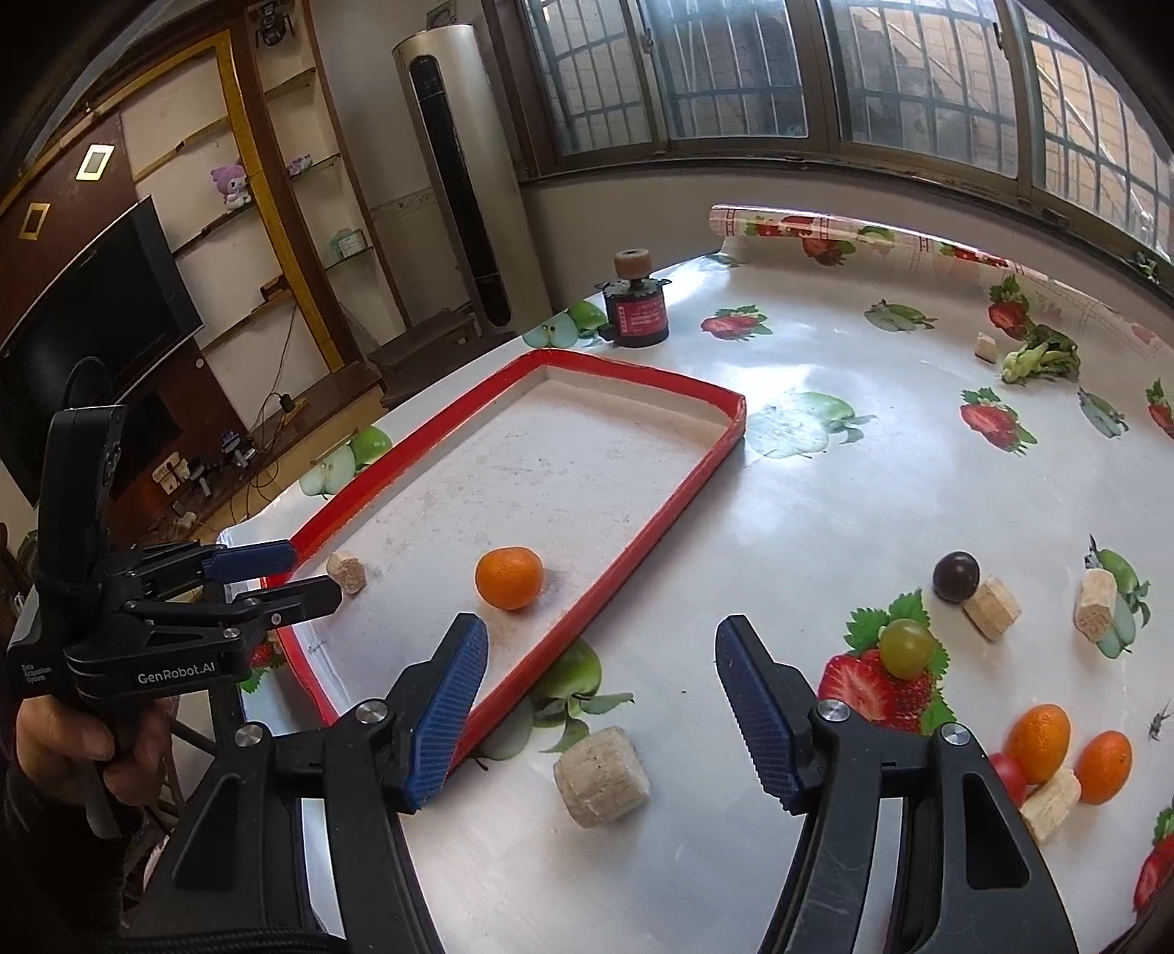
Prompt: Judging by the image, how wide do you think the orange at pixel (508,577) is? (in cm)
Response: around 3.5 centimeters

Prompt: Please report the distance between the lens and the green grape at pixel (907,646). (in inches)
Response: around 6.0 inches

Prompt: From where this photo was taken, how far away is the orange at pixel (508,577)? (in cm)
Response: around 21.2 centimeters

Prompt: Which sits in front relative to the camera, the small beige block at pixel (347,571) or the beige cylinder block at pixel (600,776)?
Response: the beige cylinder block

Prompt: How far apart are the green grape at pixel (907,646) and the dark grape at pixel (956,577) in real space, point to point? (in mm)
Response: around 50 millimeters

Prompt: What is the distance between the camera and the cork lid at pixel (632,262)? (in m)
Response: around 0.360 meters

